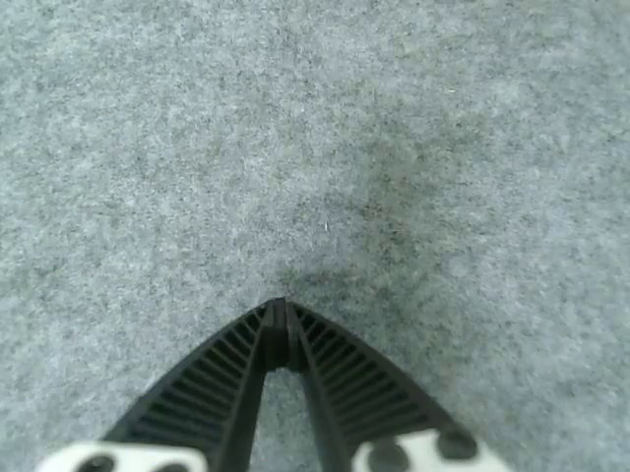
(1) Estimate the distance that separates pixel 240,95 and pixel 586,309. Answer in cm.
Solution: My estimate is 12.4 cm.
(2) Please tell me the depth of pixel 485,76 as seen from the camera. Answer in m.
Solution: I'd estimate 0.146 m.
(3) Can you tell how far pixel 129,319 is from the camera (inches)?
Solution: About 4.8 in from the camera.
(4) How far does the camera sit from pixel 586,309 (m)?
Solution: 0.138 m or so.
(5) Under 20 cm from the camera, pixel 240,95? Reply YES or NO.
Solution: YES.
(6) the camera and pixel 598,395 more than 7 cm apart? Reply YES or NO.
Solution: YES.
